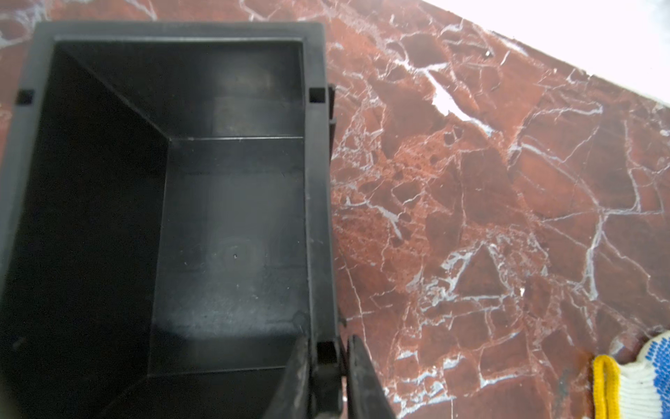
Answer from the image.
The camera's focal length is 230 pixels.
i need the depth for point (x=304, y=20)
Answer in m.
It's 0.210 m away.
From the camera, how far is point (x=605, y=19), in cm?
Its depth is about 24.7 cm.
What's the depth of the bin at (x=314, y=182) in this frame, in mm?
Around 88 mm.
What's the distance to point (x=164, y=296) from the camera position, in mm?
Close to 149 mm.
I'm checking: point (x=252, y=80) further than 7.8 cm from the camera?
yes
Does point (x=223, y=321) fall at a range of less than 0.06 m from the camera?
no
